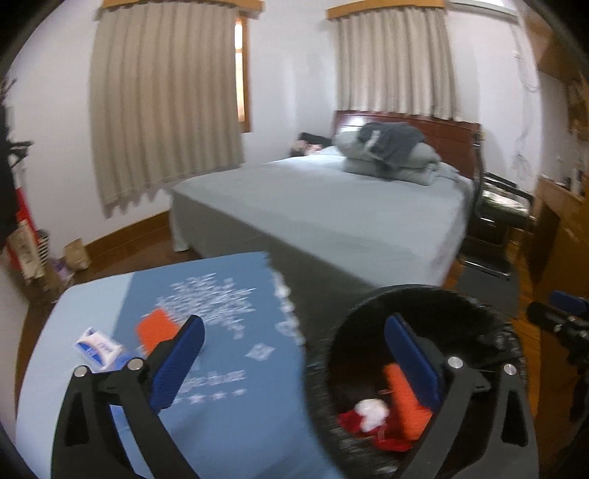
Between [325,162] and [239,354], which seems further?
[325,162]

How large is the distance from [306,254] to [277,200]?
409 millimetres

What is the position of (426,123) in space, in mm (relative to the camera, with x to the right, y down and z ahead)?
(1322, -1271, 1705)

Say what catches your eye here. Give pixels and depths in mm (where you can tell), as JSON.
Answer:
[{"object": "blue table", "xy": [228, 405], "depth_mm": 212}, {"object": "white-blue packet", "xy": [98, 346]}]

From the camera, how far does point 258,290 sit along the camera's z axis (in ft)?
1.31

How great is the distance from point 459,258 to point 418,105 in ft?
5.14

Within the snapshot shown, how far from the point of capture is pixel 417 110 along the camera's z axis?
5.578 feet

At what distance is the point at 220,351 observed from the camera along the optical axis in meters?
0.28

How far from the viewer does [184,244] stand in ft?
5.15

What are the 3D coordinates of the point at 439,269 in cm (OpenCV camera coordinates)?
(52.5, 6.5, 69.4)

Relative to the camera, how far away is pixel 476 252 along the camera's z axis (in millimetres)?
1317

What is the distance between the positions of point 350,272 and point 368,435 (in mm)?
384

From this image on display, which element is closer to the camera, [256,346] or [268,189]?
[256,346]

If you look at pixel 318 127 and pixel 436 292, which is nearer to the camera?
pixel 436 292

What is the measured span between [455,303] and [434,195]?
98.3 centimetres

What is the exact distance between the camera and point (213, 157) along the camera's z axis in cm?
201.6

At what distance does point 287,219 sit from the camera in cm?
78.6

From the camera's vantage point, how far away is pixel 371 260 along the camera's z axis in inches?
22.07
